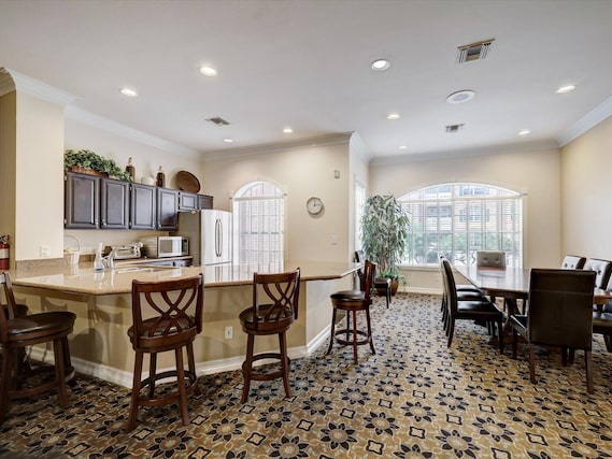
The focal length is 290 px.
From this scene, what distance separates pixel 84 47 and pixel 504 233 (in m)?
7.03

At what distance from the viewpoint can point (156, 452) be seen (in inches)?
69.3

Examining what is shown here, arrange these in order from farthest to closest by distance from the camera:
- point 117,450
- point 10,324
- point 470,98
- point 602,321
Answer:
1. point 470,98
2. point 602,321
3. point 10,324
4. point 117,450

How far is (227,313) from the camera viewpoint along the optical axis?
277cm

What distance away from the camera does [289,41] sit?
262cm

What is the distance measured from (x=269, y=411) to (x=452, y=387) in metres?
1.58

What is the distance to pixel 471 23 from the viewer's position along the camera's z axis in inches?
92.5

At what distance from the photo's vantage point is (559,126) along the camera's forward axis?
4616mm

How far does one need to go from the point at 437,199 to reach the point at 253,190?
397 centimetres

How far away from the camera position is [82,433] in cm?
194

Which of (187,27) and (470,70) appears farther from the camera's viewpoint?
(470,70)

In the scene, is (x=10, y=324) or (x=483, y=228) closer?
(x=10, y=324)

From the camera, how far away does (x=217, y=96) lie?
368 centimetres

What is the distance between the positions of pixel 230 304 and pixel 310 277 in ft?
2.66

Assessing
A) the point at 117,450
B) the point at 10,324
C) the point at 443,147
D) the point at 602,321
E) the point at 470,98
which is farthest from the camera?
the point at 443,147

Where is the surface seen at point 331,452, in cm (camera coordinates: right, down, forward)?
(16, 136, 176)

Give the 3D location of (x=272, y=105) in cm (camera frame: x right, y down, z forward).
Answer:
(-45, -169, 394)

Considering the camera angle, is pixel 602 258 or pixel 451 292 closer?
pixel 451 292

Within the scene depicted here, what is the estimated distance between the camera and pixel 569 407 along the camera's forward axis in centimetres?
217

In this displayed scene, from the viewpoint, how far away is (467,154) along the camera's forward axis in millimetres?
5882

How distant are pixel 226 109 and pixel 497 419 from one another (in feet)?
14.5

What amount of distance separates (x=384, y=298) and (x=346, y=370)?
10.7 ft

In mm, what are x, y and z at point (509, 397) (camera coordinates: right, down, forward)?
(1656, 1367, 2325)
